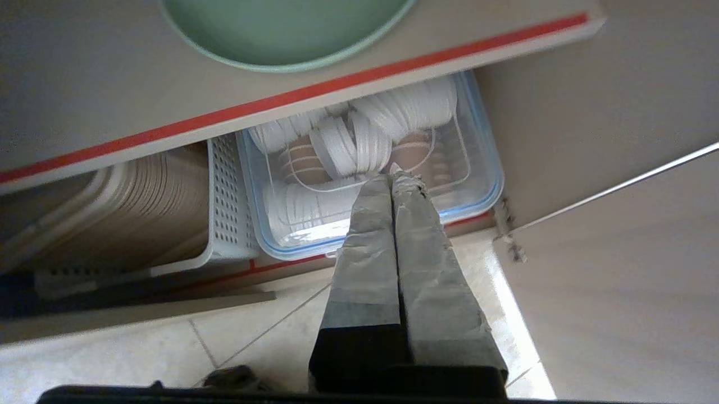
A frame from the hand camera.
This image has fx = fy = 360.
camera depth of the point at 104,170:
36.7 centimeters
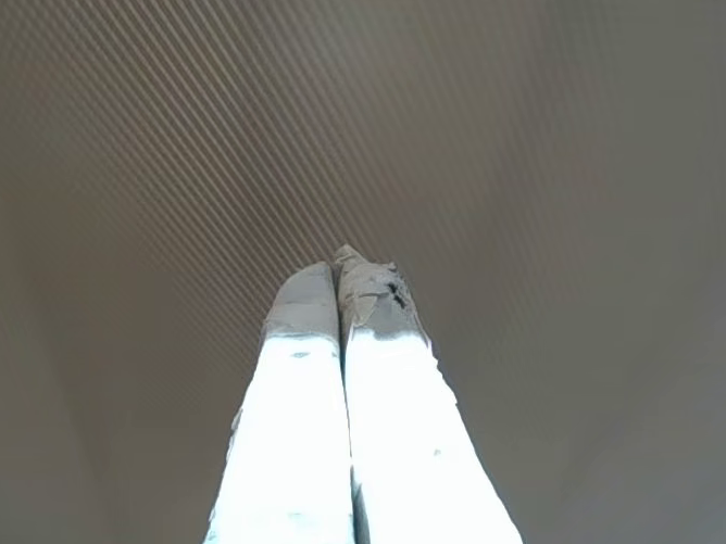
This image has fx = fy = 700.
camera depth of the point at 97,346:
18.1 centimeters
